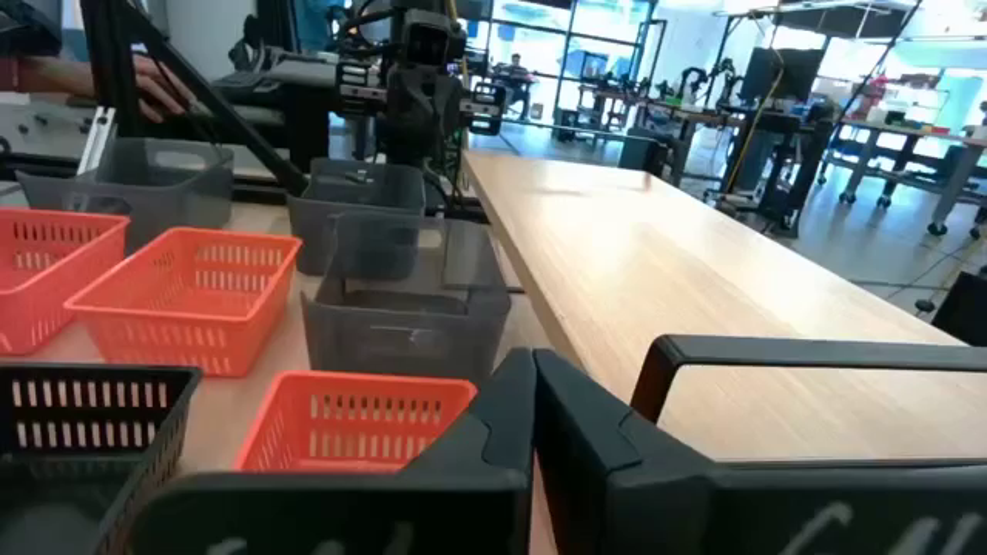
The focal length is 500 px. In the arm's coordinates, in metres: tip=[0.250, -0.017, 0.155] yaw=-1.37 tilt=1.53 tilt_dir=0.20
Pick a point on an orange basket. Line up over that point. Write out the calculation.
Orange basket: at (159, 321)
Where the gripper would land: (520, 446)
Error right in the image ≈ -0.212 m
Error up in the image ≈ 0.194 m
Image right, in the arm's axes = (cos(yaw), sin(yaw)) = (cos(-1.37), sin(-1.37)) = (0.199, -0.980)
Image up, in the arm's axes = (-sin(yaw), cos(yaw)) = (0.980, 0.199)
Move = error right × image right + error up × image up = -0.212 × (0.199, -0.980) + 0.194 × (0.980, 0.199) = (0.148, 0.246) m
Target = tip + move = (0.250, -0.017) + (0.148, 0.246) = (0.398, 0.229) m
Distance to move = √(0.148² + 0.246²) = 0.287 m
Lined up before the move (within 0.02 m)? 0.287 ≥ 0.02, so no
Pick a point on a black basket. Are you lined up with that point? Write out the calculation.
Black basket: at (94, 417)
Where the gripper would land: (520, 446)
Error right in the image ≈ -0.210 m
Error up in the image ≈ 0.128 m
Image right, in the arm's axes = (cos(yaw), sin(yaw)) = (cos(-1.37), sin(-1.37)) = (0.199, -0.980)
Image up, in the arm's axes = (-sin(yaw), cos(yaw)) = (0.980, 0.199)
Move = error right × image right + error up × image up = -0.210 × (0.199, -0.980) + 0.128 × (0.980, 0.199) = (0.084, 0.231) m
Target = tip + move = (0.250, -0.017) + (0.084, 0.231) = (0.334, 0.214) m
Distance to move = √(0.084² + 0.231²) = 0.246 m
Lined up (within 0.02 m)? 0.246 ≥ 0.02, so no
